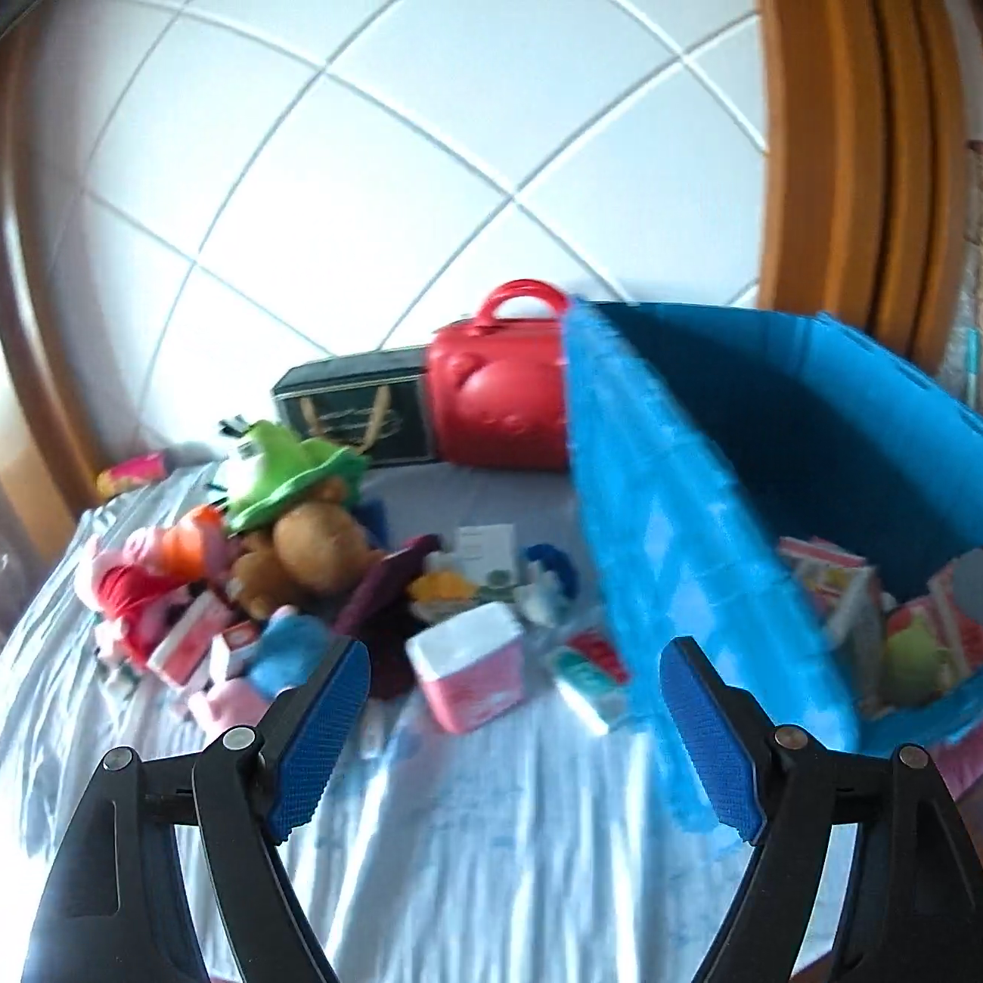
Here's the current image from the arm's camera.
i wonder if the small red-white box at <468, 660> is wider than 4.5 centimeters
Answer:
yep
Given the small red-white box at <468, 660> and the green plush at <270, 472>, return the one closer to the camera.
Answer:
small red-white box
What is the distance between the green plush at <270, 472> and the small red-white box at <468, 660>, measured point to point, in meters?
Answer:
0.353
